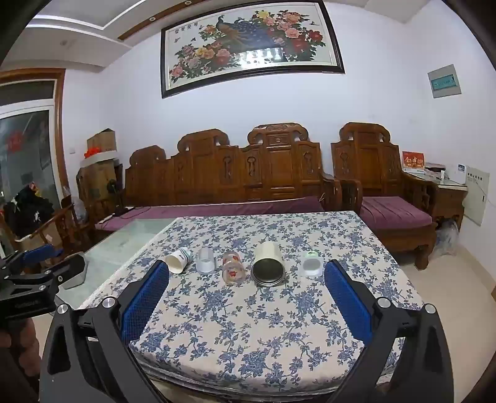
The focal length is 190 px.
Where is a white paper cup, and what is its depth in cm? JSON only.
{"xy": [178, 259], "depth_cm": 55.9}
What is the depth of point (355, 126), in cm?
135.9
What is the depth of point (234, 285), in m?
0.502
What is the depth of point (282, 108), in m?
1.481
